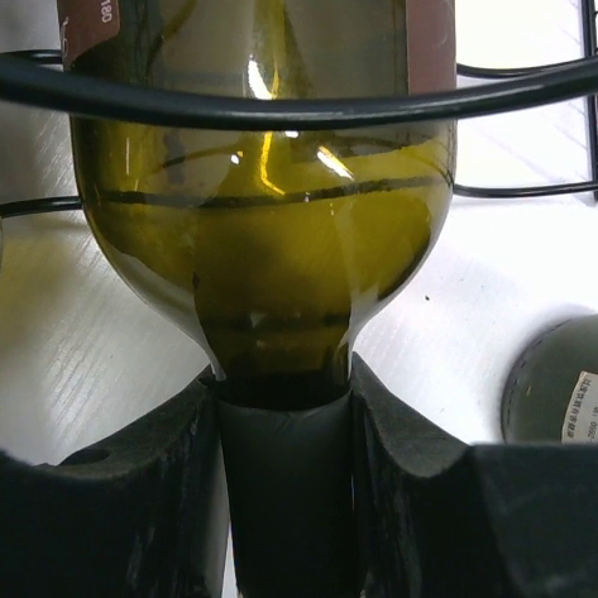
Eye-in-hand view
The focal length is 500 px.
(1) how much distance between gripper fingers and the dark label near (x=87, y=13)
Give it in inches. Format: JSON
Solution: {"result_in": 3.9}
